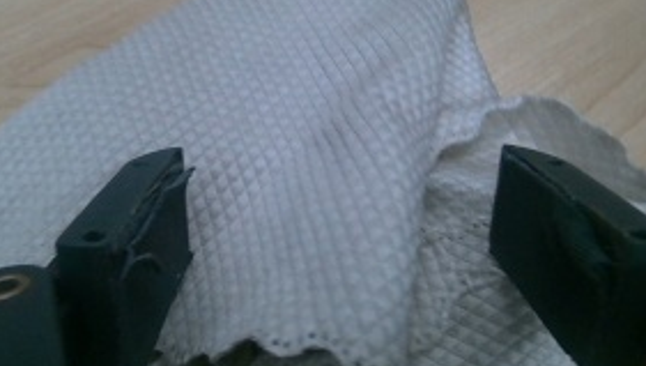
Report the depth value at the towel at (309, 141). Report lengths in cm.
9.1 cm.
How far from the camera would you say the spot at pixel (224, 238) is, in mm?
87 mm.
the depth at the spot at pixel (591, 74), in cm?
15.1 cm.
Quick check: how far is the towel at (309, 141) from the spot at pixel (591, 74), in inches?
4.1 in.
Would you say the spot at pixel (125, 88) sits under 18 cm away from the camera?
Yes.
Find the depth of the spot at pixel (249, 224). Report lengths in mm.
87 mm.
